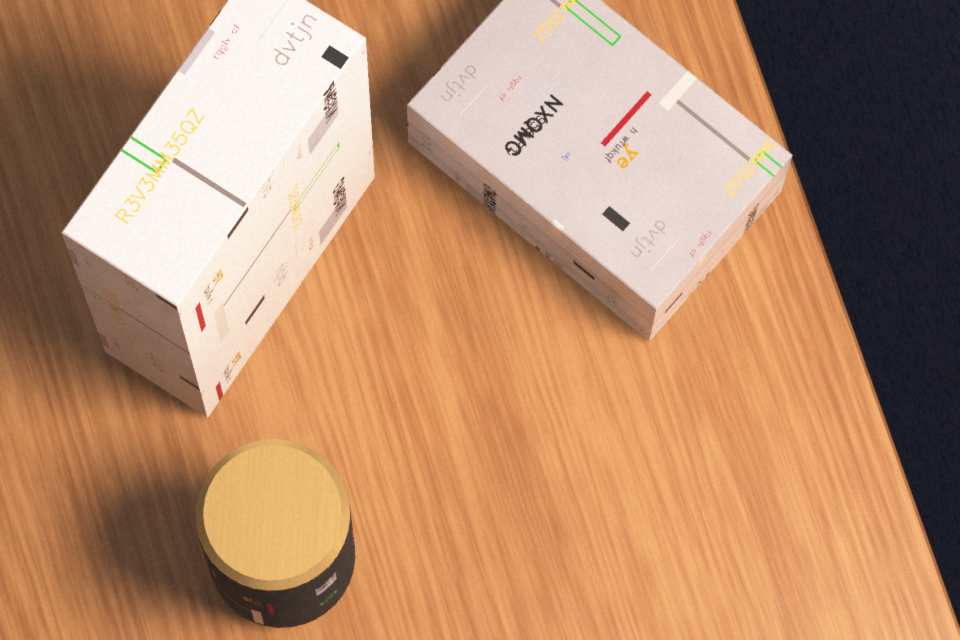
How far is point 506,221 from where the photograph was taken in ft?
6.06

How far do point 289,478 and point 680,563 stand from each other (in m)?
0.22

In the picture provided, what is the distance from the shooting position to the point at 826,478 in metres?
1.82

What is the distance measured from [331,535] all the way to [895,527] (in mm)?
306

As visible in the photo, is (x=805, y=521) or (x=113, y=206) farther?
(x=805, y=521)

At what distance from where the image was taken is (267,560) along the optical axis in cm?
169.2

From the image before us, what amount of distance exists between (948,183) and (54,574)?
681 millimetres

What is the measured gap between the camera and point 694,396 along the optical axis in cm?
182.8

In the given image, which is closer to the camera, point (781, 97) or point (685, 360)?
point (685, 360)

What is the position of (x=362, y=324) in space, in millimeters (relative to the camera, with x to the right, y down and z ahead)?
(-61, 2, 1836)

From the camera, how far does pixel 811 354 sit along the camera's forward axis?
6.019ft

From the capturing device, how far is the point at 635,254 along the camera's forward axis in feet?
5.84

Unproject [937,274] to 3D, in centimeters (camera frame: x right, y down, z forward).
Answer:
(29.8, -3.0, 231.1)

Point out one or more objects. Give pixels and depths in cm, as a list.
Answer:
- box (598, 151): 179.4 cm

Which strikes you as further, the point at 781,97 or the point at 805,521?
the point at 781,97

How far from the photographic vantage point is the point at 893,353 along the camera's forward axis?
252.6cm

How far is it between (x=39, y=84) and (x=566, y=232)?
299 mm

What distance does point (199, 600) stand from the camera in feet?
5.90
